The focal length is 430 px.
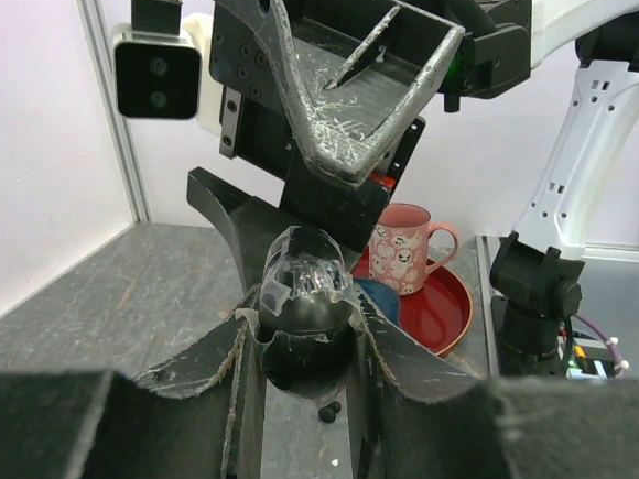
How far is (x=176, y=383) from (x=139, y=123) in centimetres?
92.9

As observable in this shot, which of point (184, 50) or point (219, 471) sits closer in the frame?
point (219, 471)

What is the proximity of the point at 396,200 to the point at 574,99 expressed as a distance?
412 millimetres

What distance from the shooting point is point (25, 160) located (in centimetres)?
70.5

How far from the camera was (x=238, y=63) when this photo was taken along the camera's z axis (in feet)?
0.629

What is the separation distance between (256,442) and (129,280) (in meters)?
0.704

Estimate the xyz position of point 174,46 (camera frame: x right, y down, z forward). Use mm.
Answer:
(-72, -96, 212)

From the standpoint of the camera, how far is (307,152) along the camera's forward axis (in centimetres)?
10.5

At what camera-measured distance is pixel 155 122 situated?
0.877 meters

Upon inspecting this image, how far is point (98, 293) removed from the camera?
0.697 m

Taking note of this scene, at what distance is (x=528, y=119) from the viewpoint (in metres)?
0.709

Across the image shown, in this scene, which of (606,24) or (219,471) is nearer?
(219,471)

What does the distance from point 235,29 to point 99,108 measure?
79.9 centimetres

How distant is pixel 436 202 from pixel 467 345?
32.8 centimetres

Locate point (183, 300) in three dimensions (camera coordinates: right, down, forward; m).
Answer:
(-0.213, 0.095, 0.671)

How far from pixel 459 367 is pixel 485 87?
36.5 centimetres

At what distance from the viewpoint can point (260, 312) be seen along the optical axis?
11.5cm

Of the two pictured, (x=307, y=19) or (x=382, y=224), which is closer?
(x=307, y=19)

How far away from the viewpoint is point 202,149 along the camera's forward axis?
87.7 cm

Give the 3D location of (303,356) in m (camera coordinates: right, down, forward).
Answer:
(-0.004, 0.027, 0.101)

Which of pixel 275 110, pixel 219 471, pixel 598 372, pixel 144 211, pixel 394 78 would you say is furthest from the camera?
pixel 144 211

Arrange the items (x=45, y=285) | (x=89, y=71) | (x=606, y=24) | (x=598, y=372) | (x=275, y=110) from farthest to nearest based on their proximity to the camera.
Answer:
(x=89, y=71), (x=45, y=285), (x=598, y=372), (x=606, y=24), (x=275, y=110)

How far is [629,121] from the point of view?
16.15 inches
